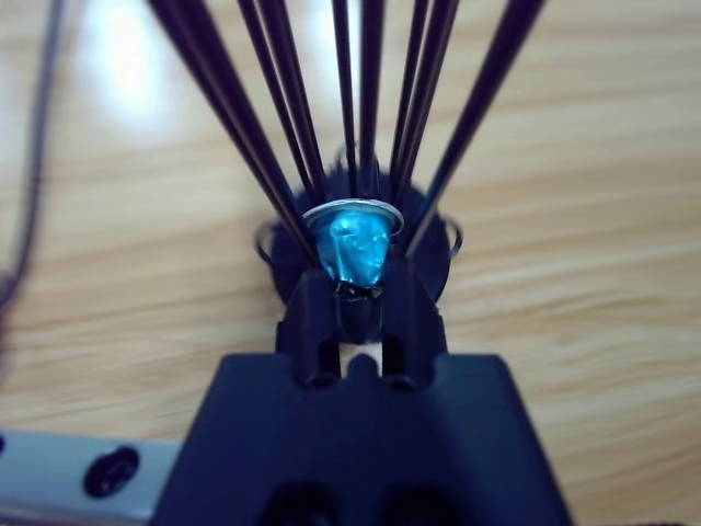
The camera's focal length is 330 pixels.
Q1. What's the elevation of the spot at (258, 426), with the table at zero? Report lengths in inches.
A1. It's 6 in up.

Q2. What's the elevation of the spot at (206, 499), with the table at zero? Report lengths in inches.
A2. Its height is 6 in.

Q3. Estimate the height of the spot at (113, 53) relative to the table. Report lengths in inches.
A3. Its height is 0 in.

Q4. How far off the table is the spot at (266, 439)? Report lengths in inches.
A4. Its height is 6 in.

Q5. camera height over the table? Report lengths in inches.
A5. It's 8 in up.

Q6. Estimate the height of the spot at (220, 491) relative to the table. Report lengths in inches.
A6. It's 6 in up.

